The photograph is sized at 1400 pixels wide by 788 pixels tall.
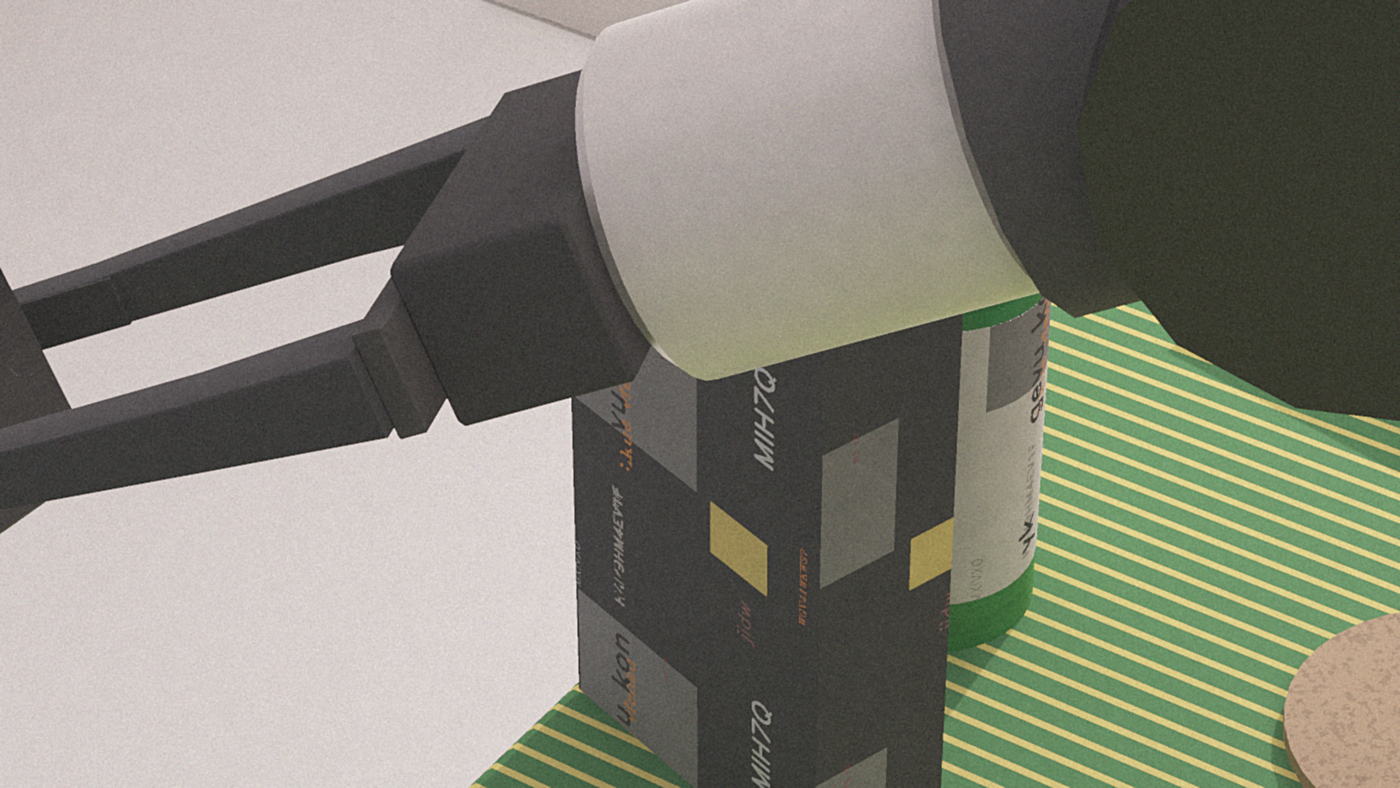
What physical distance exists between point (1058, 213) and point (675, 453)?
233 mm

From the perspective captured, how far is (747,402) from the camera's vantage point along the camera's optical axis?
32.99 inches

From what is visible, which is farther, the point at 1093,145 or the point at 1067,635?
the point at 1067,635

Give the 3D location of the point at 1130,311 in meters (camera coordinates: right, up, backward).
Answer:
(0.115, 0.022, -1.073)

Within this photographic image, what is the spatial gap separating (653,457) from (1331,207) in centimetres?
28.0

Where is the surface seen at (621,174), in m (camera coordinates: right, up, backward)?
(-0.013, 0.037, -0.677)

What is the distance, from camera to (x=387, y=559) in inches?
80.00

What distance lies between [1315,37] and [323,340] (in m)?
0.183

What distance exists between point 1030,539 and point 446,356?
0.301 m

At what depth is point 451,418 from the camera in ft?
6.972

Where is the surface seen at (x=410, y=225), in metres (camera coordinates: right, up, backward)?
(-0.055, 0.032, -0.764)

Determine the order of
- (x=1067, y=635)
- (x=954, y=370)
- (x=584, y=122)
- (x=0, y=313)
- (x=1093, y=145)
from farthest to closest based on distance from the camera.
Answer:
(x=1067, y=635) > (x=954, y=370) > (x=0, y=313) > (x=584, y=122) > (x=1093, y=145)

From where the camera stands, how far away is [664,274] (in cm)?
67.8

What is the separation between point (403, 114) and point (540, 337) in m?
1.690

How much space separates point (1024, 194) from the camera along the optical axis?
0.651 m

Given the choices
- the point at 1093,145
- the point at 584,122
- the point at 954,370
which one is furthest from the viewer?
the point at 954,370

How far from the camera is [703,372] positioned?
698 mm

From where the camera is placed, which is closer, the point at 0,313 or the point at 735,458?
the point at 0,313

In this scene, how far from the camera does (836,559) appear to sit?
33.16 inches

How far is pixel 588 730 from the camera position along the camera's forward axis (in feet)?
3.085

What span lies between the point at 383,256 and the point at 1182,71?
1.648m

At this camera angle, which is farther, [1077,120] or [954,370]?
[954,370]

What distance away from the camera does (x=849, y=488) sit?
2.734ft
